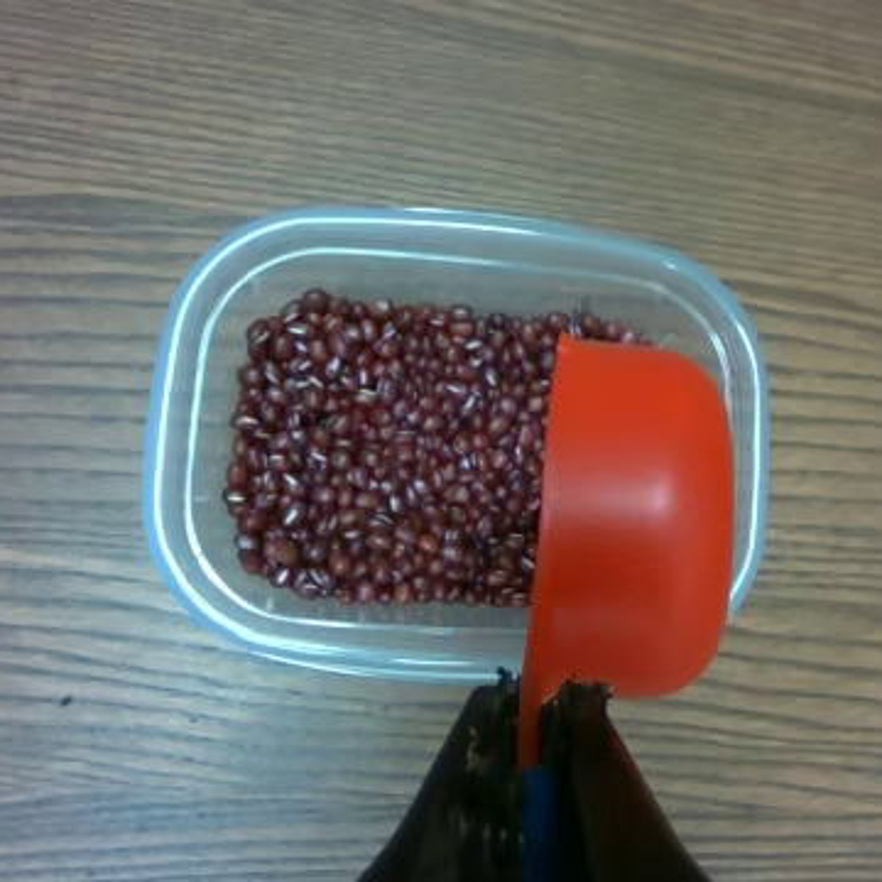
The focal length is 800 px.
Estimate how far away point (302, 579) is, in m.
0.222
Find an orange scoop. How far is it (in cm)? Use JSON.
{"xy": [635, 567], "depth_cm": 11.3}
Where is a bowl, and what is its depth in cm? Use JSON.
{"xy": [410, 256], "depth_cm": 21.5}
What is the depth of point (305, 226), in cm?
20.1
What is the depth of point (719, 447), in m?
0.122
